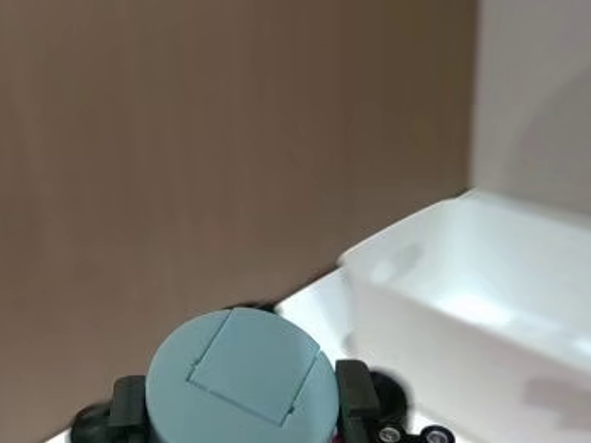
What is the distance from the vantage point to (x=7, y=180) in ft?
1.548

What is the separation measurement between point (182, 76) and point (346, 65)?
0.735ft

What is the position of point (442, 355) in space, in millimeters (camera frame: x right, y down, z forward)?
(114, 105, 549)

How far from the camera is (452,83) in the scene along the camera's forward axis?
0.892 meters

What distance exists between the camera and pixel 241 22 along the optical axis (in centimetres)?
60.0

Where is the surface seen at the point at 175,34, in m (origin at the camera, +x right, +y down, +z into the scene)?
(-0.102, -0.158, 0.548)

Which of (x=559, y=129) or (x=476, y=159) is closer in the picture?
(x=559, y=129)

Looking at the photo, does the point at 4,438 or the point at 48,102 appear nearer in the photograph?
the point at 48,102

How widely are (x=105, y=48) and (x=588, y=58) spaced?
0.594 metres

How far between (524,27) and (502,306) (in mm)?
371

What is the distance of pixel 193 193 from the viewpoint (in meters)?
0.616

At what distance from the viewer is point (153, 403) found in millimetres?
161

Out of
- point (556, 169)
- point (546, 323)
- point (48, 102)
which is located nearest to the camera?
point (48, 102)

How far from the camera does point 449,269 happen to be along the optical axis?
0.727 m

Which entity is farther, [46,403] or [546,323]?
[546,323]

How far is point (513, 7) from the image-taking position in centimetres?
85.9

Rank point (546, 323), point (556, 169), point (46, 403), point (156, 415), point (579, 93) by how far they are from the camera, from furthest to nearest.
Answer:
point (556, 169)
point (579, 93)
point (546, 323)
point (46, 403)
point (156, 415)

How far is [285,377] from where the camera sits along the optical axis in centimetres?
16.8

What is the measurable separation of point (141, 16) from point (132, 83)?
55mm

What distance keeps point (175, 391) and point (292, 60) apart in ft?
1.771

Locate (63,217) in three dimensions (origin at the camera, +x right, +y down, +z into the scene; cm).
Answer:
(-18.6, -0.3, 51.8)

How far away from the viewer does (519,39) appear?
872 mm

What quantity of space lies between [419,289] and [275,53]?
0.922 ft
